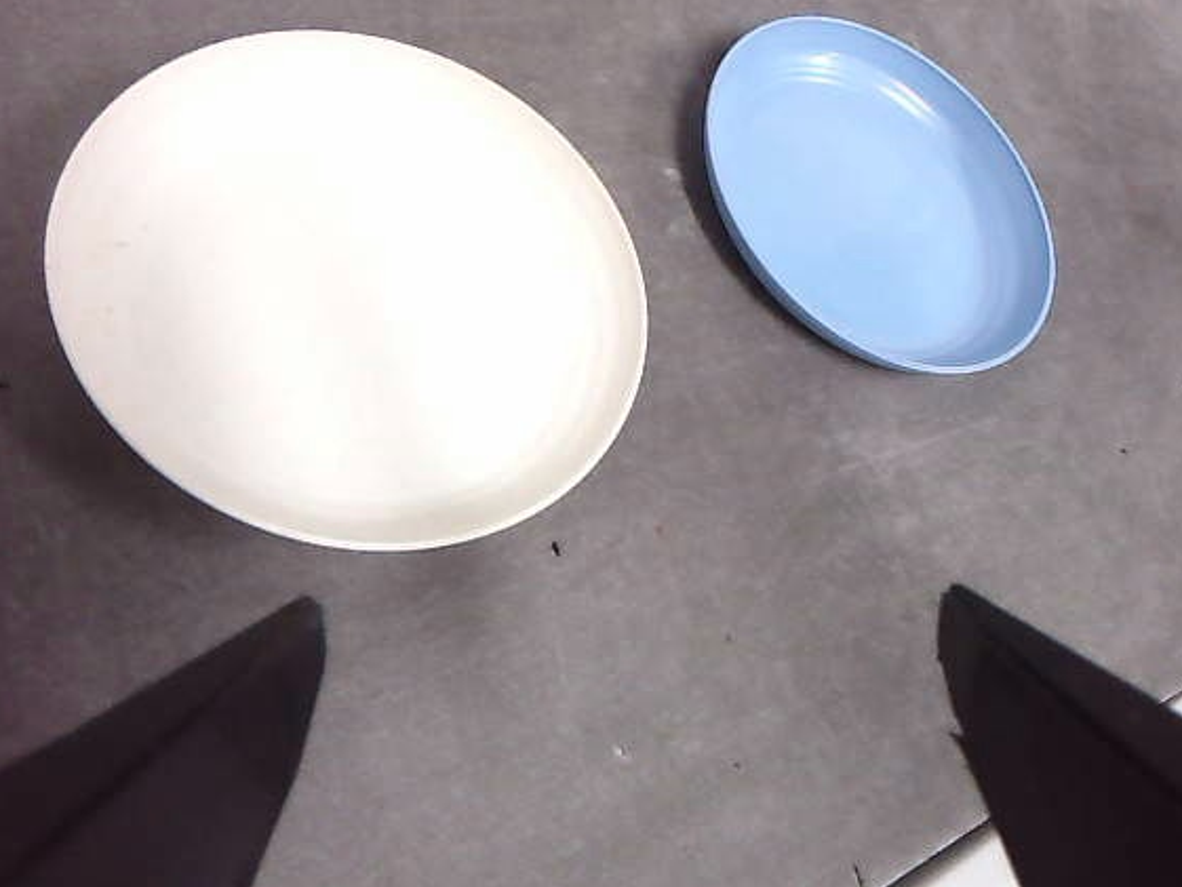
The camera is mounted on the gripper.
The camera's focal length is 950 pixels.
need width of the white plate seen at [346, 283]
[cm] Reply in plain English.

The width of the white plate seen at [346, 283] is 19.7 centimetres.

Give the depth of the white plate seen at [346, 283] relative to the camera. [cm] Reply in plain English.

The distance from the camera to the white plate seen at [346, 283] is 34.7 centimetres.

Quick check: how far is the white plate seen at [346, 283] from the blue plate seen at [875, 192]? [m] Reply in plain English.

From the white plate seen at [346, 283] to the blue plate seen at [875, 192] it is 0.274 metres.

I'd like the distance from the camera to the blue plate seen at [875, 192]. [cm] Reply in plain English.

The range from the camera to the blue plate seen at [875, 192] is 48.8 centimetres.

